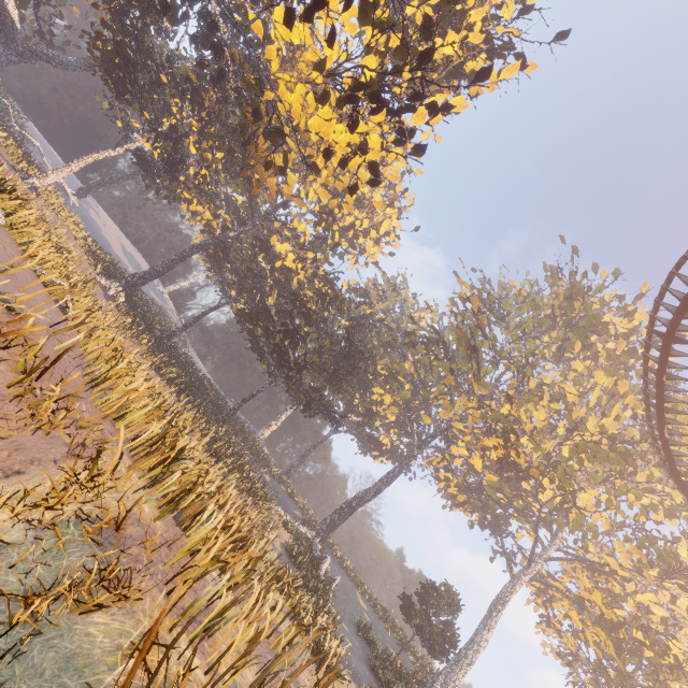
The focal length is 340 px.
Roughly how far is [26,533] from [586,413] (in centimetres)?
3316

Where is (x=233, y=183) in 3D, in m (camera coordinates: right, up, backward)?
(-11.11, 16.21, -34.69)

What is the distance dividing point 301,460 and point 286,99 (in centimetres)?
4156

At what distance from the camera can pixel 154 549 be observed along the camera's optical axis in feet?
19.2

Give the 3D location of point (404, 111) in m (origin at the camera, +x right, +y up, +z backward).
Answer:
(2.76, 10.56, -15.61)

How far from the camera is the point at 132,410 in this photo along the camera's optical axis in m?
8.89

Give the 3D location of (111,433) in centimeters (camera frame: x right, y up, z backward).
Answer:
(-522, -201, -772)

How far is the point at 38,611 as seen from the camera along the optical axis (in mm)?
4152

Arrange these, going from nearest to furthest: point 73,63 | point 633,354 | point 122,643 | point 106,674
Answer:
1. point 106,674
2. point 122,643
3. point 633,354
4. point 73,63

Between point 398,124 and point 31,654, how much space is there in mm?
17968

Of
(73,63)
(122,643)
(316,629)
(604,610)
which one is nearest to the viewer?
(122,643)

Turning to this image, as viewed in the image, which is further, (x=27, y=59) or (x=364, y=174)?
(x=27, y=59)

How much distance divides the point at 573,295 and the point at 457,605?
2994cm

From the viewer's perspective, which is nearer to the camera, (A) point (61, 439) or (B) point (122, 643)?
(B) point (122, 643)

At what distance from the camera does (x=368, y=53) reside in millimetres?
14344

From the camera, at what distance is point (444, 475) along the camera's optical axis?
30.5 m

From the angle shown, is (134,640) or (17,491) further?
(17,491)

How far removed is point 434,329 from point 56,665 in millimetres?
26632

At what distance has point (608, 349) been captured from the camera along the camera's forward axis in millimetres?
29453

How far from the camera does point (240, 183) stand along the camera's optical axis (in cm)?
3406

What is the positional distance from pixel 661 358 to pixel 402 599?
23229 mm

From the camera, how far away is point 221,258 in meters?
40.1

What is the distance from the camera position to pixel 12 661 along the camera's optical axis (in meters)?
3.70
